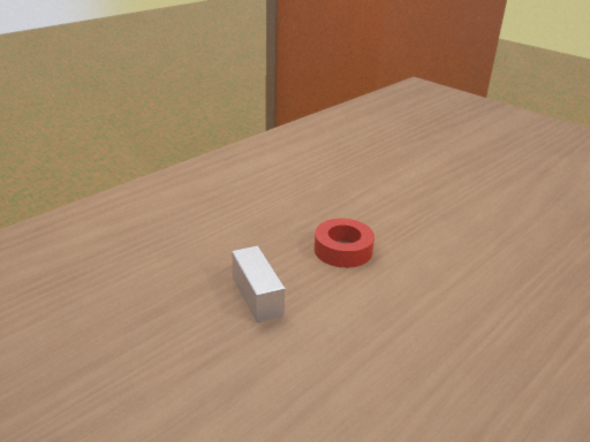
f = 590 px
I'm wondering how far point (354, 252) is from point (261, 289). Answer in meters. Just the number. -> 0.110
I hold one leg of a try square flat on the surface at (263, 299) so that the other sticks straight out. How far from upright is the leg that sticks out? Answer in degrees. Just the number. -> 89
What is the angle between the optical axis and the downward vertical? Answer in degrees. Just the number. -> 58
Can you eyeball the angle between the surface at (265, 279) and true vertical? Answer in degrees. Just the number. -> 90
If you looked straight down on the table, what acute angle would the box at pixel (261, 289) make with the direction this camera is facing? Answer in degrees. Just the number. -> 24
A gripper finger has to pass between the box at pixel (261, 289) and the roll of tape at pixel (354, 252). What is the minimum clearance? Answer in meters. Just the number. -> 0.061
